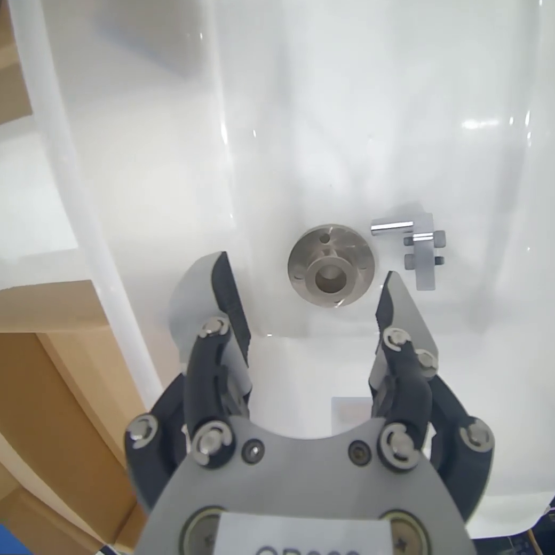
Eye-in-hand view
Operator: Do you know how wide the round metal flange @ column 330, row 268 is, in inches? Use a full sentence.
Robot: The real width of the round metal flange @ column 330, row 268 is roughly 2.0 inches.
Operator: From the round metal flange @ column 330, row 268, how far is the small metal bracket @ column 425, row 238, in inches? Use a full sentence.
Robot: The round metal flange @ column 330, row 268 and the small metal bracket @ column 425, row 238 are 2.1 inches apart.
